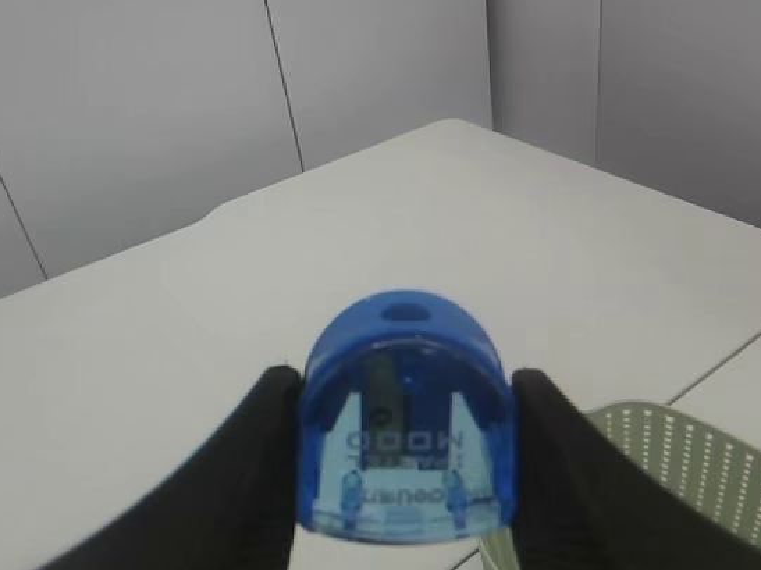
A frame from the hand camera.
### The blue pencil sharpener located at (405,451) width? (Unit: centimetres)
3.4cm

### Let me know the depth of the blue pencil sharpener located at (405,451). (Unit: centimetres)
10.8cm

